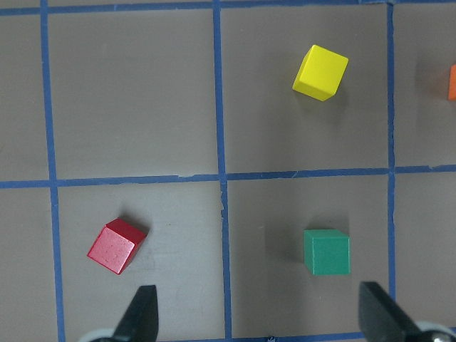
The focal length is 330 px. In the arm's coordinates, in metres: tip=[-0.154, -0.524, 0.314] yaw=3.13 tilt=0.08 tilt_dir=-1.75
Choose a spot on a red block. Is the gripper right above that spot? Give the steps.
Red block: pixel (119, 240)
Where the gripper would land: (236, 207)
Error right in the image ≈ -0.153 m
Error up in the image ≈ -0.036 m
Image right, in the arm's axes = (cos(yaw), sin(yaw)) = (cos(3.13), sin(3.13)) = (-1.000, 0.012)
Image up, in the arm's axes = (-sin(yaw), cos(yaw)) = (-0.012, -1.000)
Move = error right × image right + error up × image up = -0.153 × (-1.000, 0.012) + (-0.036) × (-0.012, -1.000) = (0.153, 0.034) m
Target = tip + move = (-0.154, -0.524) + (0.153, 0.034) = (-0.001, -0.490) m
Distance to move = √(0.153² + 0.034²) = 0.157 m
Lined up (within 0.02 m)? 0.157 ≥ 0.02, so no
